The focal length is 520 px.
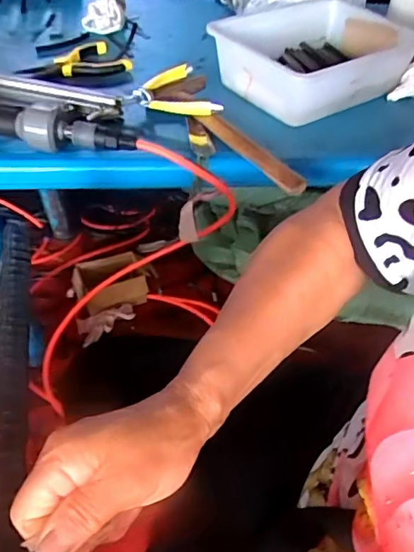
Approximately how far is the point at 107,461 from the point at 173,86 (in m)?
0.604

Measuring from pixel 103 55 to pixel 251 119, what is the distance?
0.281 meters

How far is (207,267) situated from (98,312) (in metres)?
0.275

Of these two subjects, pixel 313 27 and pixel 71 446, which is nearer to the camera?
pixel 71 446

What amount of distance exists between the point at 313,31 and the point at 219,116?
0.964 ft

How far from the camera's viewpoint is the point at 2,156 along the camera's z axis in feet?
2.097

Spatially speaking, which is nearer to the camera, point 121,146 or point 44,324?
point 121,146

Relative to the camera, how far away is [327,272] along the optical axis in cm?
34.1

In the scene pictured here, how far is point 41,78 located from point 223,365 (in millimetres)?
602

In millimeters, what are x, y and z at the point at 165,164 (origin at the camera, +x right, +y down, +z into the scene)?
(-49, -132, 638)

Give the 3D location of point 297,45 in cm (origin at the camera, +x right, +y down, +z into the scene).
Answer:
(14.5, -36.4, 84.9)

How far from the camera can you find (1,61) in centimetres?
79.4

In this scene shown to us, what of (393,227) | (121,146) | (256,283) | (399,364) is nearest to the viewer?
(399,364)

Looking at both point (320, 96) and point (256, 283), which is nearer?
point (256, 283)

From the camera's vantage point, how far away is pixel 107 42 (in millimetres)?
858

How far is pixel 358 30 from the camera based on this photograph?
861 mm

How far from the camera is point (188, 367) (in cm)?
29.9

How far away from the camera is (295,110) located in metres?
0.705

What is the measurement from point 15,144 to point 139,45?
349mm

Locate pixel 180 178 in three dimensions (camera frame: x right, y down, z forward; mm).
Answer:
(-31, -118, 650)

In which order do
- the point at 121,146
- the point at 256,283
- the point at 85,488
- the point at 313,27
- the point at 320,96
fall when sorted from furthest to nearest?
the point at 313,27
the point at 320,96
the point at 121,146
the point at 256,283
the point at 85,488

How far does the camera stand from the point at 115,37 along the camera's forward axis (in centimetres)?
88.9

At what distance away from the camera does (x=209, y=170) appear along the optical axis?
2.101 ft
